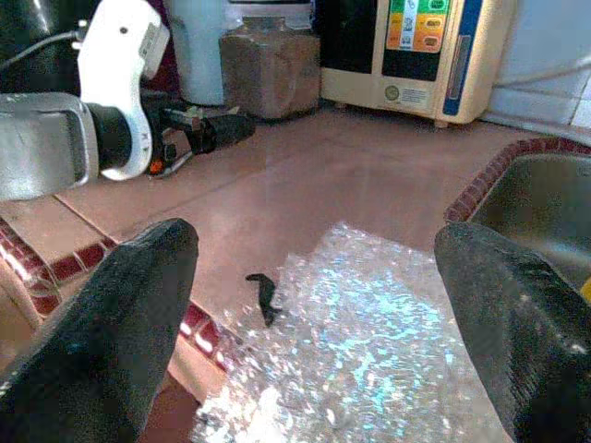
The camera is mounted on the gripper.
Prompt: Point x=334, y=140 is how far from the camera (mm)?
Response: 459 mm.

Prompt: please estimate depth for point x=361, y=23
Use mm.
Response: 468 mm.

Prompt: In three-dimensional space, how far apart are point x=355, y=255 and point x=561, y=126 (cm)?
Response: 47.2 cm.

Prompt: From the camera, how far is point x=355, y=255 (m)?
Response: 0.181 m.

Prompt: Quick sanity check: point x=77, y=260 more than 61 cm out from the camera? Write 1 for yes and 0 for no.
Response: 0

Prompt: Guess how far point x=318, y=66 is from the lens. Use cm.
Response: 51.2 cm.

